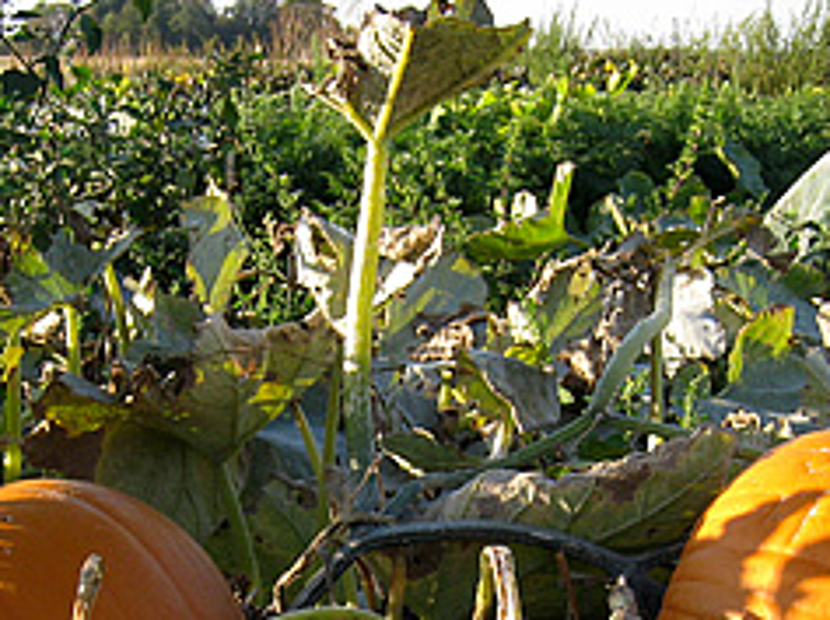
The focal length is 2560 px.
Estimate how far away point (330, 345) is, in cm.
174.1
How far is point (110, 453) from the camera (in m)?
1.79
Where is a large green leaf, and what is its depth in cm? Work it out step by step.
Location: (201, 387)
Opposite edges: (47, 418), (334, 355)
Size in the image = sqrt((334 - 47)^2 + (418 - 355)^2) = 294 px
Real size ≈ 19.9 cm
Depth = focal length * real size / size in the image = 2560 * 19.9 / 294 = 173.3 cm
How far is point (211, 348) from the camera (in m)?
1.70
